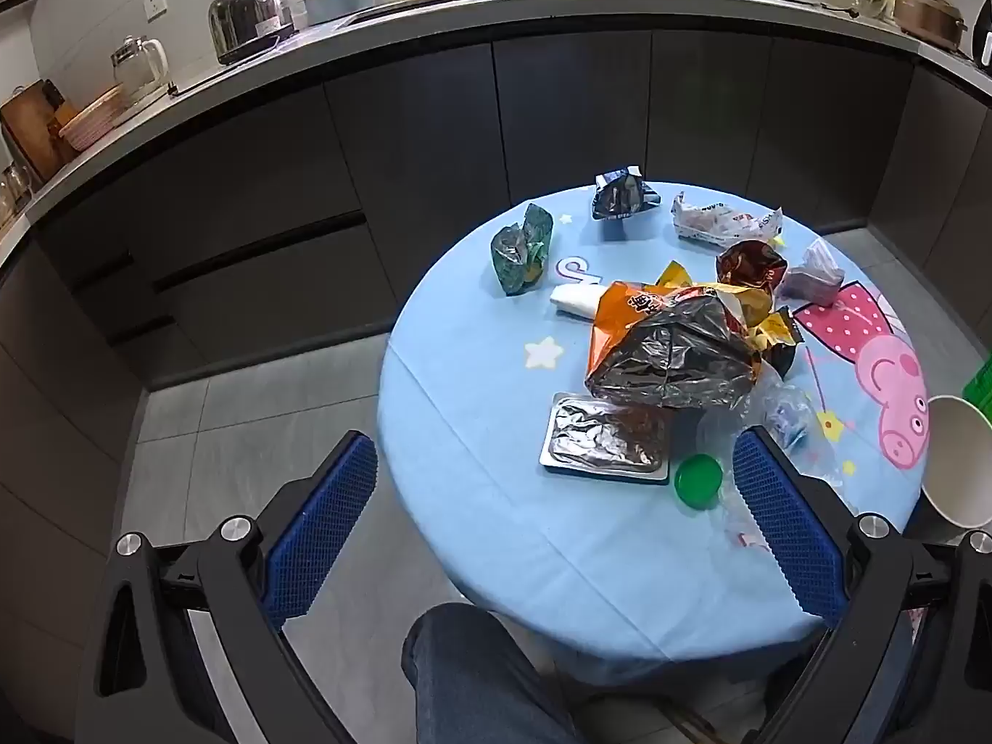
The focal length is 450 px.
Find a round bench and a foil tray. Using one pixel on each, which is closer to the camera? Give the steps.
Round bench: at (497, 523), depth ≈ 30.0 cm
Foil tray: at (606, 436), depth ≈ 34.0 cm
Compare the depths: 30.0 < 34.0
Closer to the camera: round bench
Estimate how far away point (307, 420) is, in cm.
100.4
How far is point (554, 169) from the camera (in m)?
0.982
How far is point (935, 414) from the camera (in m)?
0.447
